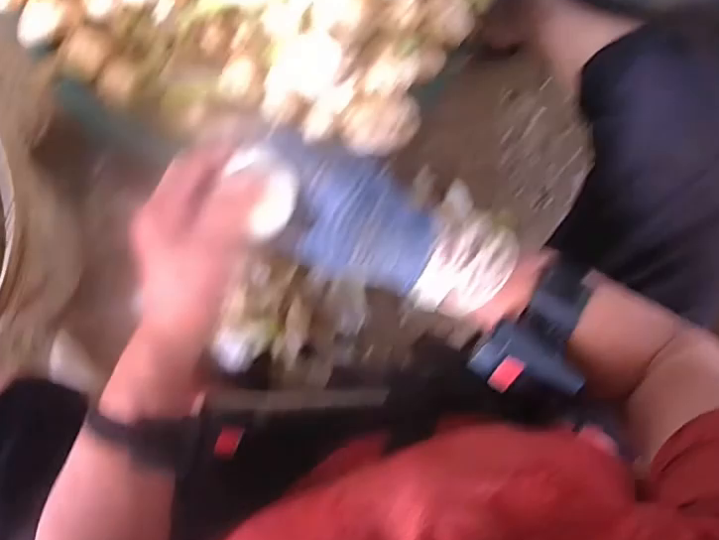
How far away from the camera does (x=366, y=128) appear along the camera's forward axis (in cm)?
52.0

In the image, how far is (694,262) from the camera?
1.303 ft

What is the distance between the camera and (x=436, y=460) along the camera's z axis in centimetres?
30.0

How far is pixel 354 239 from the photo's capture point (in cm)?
36.5

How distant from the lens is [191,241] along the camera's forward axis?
33.5 centimetres

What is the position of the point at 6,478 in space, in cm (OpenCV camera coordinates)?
(-21.9, 14.6, 33.1)

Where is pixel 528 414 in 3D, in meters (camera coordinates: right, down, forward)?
(0.106, 0.093, 0.365)

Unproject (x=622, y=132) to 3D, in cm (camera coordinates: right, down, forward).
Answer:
(21.1, -9.9, 44.2)

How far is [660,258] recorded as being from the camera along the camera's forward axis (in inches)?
15.60

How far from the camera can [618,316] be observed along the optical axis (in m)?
0.36

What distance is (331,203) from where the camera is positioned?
0.36m

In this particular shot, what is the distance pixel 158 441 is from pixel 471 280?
21.1cm

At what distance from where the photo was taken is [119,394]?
33.8 centimetres
